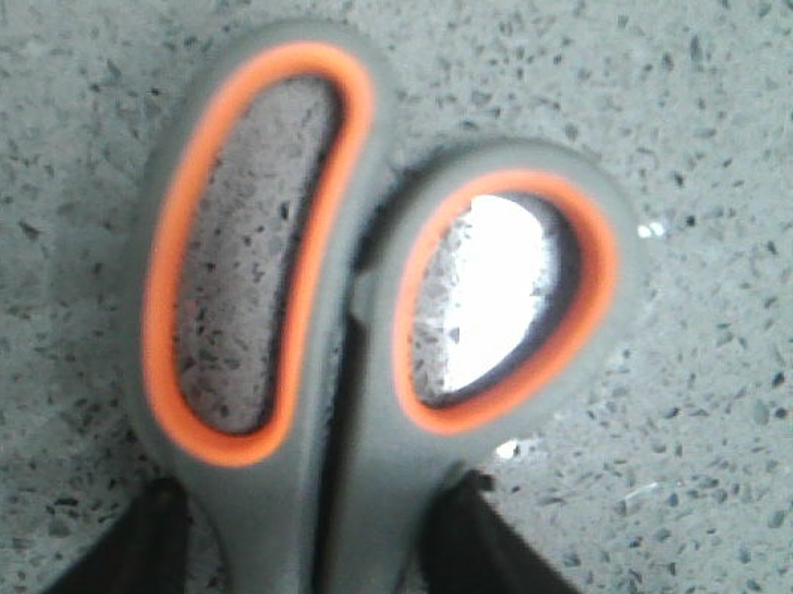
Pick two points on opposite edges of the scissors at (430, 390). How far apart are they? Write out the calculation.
Real size ≈ 7.5 cm
Edge pixels: (154, 456), (608, 348)
Size in pixels = √((608 - 154)² + (456 - 348)²) = 467 px
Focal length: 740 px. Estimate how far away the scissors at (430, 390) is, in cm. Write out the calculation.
Distance from the camera = focal length · real size / size in pixels = 740 · 7.5 / 467 = 11.9 cm
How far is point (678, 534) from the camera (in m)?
0.127
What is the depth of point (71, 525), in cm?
12.6
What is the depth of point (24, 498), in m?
0.125
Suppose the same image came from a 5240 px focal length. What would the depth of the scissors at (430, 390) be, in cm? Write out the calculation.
Distance from the camera = focal length · real size / size in pixels = 5240 · 7.5 / 467 = 84.2 cm
